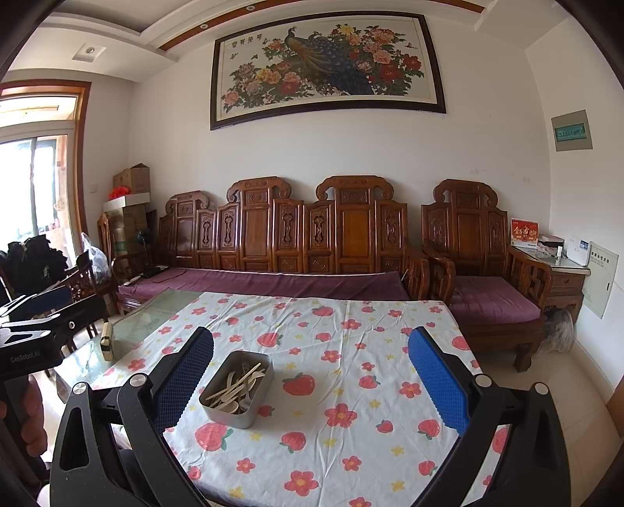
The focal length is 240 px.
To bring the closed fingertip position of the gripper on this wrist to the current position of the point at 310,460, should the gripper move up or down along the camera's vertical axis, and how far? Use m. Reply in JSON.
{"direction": "down", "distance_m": 0.330}

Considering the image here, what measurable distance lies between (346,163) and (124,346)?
162.8 centimetres

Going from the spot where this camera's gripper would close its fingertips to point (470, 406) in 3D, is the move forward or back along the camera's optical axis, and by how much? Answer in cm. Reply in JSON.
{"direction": "back", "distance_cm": 7.9}

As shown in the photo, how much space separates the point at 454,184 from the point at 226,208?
170.3cm

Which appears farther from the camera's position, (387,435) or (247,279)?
(247,279)

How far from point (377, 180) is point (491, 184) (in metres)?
0.896

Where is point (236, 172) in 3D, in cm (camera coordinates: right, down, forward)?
(-58.4, -71.4, 172.7)

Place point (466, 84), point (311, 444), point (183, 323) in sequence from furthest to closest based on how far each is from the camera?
1. point (466, 84)
2. point (183, 323)
3. point (311, 444)

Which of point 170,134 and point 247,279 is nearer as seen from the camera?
point 247,279

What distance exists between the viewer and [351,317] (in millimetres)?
845

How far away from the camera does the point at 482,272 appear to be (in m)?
1.356

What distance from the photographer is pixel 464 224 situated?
138.4 centimetres

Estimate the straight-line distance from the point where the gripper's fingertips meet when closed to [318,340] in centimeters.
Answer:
63.3

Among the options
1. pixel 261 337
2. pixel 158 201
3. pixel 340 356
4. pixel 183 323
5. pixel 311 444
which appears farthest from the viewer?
pixel 158 201

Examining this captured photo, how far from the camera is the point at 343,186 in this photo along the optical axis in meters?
1.548

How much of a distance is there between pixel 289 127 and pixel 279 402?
1689 millimetres

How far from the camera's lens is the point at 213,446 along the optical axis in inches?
13.86

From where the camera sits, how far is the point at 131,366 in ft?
1.792

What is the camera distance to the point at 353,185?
1.532 metres

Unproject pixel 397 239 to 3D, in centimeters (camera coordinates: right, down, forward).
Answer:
(57.0, -15.6, 150.8)

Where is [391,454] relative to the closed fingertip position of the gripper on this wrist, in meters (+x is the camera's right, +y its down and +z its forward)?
(0.151, 0.325, 0.197)

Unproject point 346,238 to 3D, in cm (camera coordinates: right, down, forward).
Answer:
(23.6, -16.5, 158.2)

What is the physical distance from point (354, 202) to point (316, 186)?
11.50 inches

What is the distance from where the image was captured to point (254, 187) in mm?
1690

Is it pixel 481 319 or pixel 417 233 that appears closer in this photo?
pixel 481 319

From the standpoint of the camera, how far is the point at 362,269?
1569 millimetres

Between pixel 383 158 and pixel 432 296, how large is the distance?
96.1 centimetres
